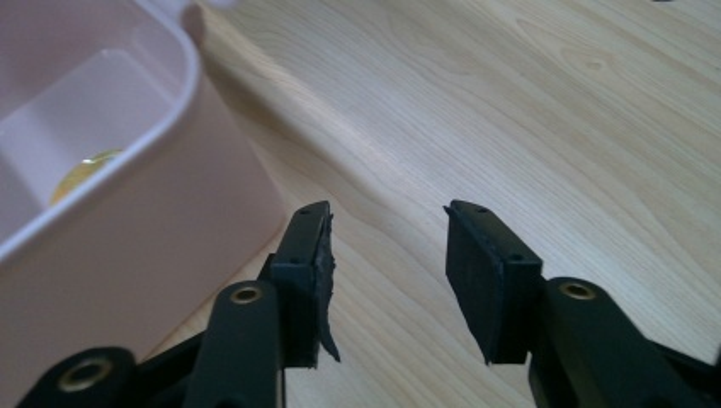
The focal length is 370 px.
Estimate the distance between the camera and the point at (684, 162). Answer in m. Format: JSON -> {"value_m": 0.221}
Which is more close to camera, the point at (245, 294) or the point at (203, 179)? Format: JSON -> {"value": "point at (245, 294)"}
Need to know the nearer one: the point at (380, 277) or the point at (153, 198). Format: JSON -> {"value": "point at (153, 198)"}
The point at (298, 62) and the point at (136, 233): which of them is farther from the lens? Format: JSON -> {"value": "point at (298, 62)"}
Next, the distance between the point at (298, 62) and the point at (684, 162). Answer in m. Format: JSON -> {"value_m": 0.255}
